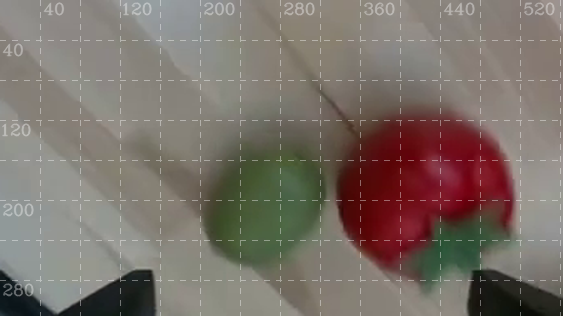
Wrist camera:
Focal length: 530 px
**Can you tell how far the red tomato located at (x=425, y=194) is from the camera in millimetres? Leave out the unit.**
197

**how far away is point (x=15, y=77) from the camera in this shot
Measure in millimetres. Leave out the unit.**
240

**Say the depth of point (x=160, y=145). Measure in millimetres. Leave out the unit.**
250

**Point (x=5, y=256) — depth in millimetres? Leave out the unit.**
268

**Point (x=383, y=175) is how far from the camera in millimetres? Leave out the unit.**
204

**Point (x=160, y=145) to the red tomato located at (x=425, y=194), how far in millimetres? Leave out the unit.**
124

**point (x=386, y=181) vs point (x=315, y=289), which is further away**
point (x=315, y=289)

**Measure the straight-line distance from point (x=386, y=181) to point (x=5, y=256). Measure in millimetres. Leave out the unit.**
198

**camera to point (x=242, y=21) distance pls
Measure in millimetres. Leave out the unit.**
233

